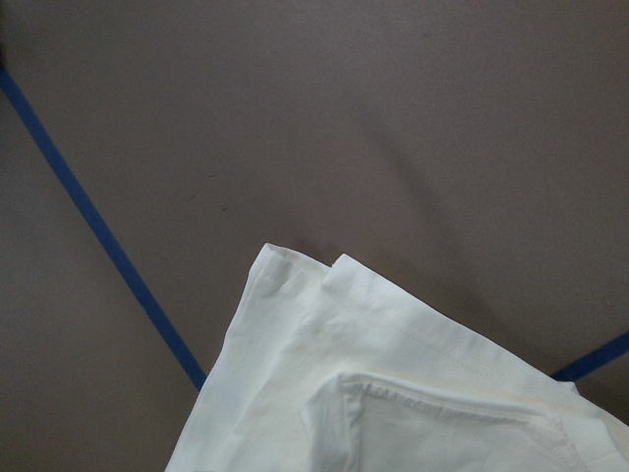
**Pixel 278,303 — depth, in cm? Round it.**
~27cm.

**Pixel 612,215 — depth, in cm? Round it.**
~24cm.

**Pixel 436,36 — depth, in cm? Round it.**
~25cm.

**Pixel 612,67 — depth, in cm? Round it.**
~24cm.

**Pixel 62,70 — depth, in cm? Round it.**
~28cm.

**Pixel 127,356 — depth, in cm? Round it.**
~28cm.

